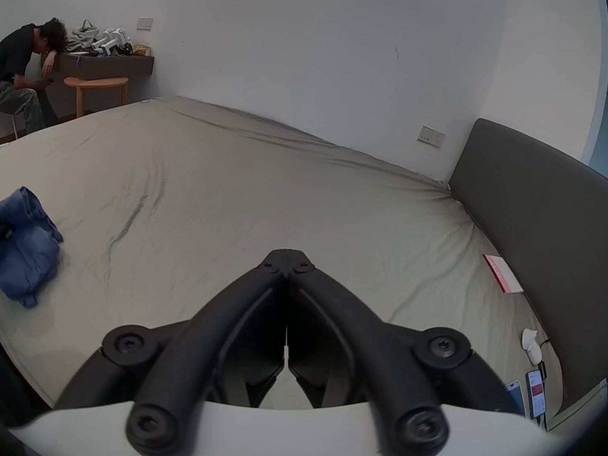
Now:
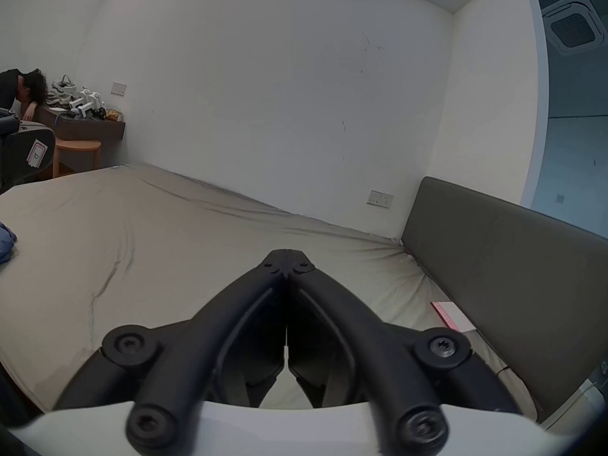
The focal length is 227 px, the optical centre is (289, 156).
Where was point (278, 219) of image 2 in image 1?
[324, 150]
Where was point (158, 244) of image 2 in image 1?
[193, 174]
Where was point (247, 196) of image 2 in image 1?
[289, 126]
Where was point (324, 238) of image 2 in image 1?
[374, 173]
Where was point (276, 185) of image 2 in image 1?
[322, 114]
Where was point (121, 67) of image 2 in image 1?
[146, 2]
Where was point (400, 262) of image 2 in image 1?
[450, 207]
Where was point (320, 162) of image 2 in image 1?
[371, 91]
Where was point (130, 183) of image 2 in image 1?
[161, 115]
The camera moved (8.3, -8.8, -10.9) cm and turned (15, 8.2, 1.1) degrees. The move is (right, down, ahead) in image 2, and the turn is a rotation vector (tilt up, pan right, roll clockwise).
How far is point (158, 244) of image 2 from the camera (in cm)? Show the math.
Match in image 1: (193, 174)
Lens distortion: too large to triangulate
Estimated depth ≈ 69.5 cm
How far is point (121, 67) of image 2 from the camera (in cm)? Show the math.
Match in image 1: (146, 2)
Lens distortion: too large to triangulate
Estimated depth ≈ 147.7 cm
